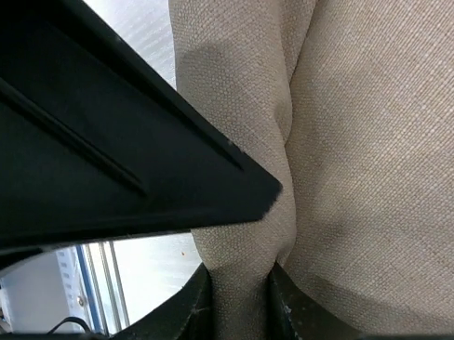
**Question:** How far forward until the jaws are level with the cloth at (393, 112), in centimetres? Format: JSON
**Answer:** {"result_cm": 1.0}

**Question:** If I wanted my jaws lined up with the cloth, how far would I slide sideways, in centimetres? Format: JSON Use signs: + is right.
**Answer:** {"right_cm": 4.4}

